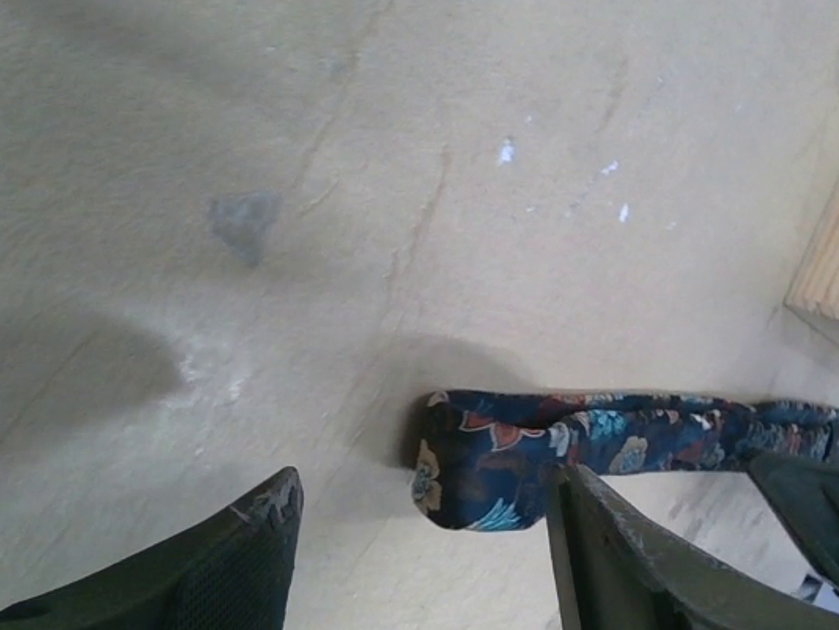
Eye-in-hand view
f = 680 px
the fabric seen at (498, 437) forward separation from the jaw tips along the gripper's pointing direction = 3.5 cm.
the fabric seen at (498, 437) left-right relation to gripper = Right.
